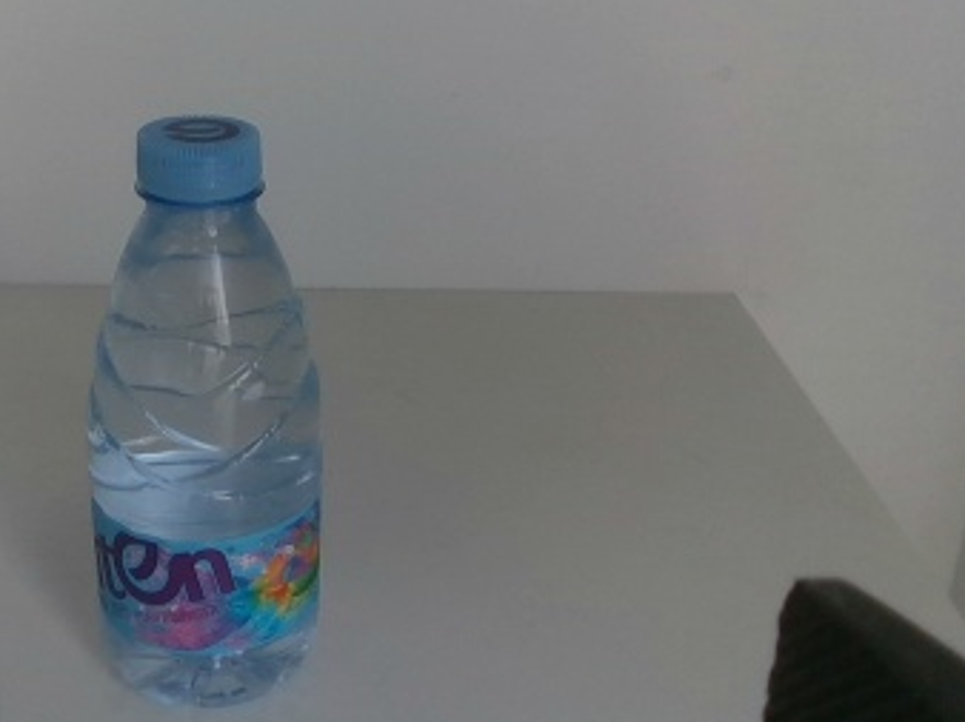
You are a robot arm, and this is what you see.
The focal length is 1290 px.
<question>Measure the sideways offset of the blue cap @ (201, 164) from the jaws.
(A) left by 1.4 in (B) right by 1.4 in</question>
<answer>A</answer>
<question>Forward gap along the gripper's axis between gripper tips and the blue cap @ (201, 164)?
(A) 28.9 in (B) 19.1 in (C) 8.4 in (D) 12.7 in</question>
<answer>C</answer>
